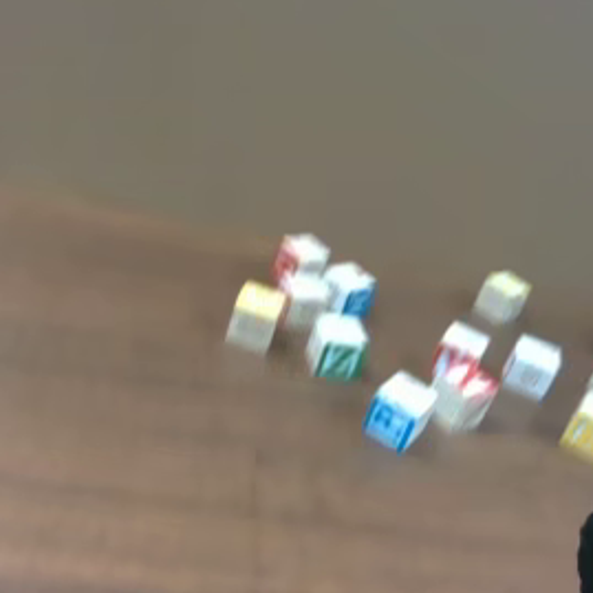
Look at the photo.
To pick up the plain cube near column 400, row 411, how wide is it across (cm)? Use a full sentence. The physical width of the plain cube near column 400, row 411 comes out to 3.3 cm.
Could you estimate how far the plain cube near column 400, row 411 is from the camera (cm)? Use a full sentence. Seen from the camera, the plain cube near column 400, row 411 lies at a depth of 42.8 cm.
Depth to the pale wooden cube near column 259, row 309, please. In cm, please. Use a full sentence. In camera coordinates, the pale wooden cube near column 259, row 309 has a depth of 48.2 cm.
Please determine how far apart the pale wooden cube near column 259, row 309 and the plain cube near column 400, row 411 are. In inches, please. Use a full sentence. Measured point to point, the pale wooden cube near column 259, row 309 and the plain cube near column 400, row 411 are 4.6 in apart.
